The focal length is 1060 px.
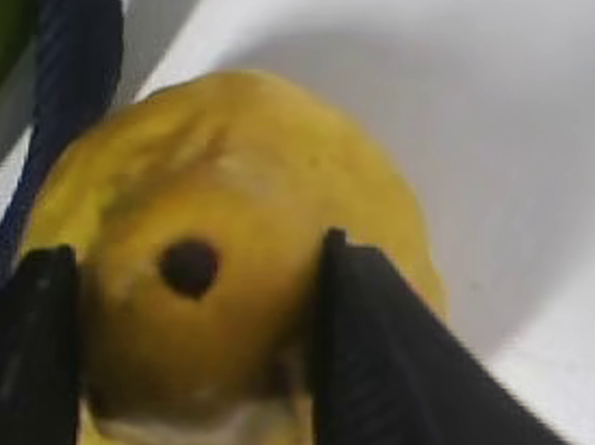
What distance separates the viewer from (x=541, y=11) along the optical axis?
192mm

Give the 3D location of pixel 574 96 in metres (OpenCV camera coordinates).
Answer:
(0.049, -0.023, 0.193)

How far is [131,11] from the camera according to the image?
0.207 m

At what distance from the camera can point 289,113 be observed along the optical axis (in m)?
0.146

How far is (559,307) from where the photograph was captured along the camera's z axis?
0.648ft

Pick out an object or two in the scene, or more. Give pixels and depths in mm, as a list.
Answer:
- pear [229,335]: 118 mm

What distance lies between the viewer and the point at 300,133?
14.4 centimetres

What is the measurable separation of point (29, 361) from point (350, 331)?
0.097 feet

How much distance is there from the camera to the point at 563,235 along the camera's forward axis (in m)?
0.196

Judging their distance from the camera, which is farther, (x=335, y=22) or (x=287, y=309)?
(x=335, y=22)

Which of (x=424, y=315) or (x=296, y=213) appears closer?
(x=424, y=315)

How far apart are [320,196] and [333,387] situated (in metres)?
0.033

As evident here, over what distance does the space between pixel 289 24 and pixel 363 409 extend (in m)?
0.116

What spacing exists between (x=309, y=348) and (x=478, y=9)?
3.69 inches

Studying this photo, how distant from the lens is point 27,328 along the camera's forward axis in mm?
96

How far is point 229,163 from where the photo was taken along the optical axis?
0.430 feet

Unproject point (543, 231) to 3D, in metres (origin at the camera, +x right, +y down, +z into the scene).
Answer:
(0.044, 0.001, 0.196)

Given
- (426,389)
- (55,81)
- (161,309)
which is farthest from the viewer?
(55,81)
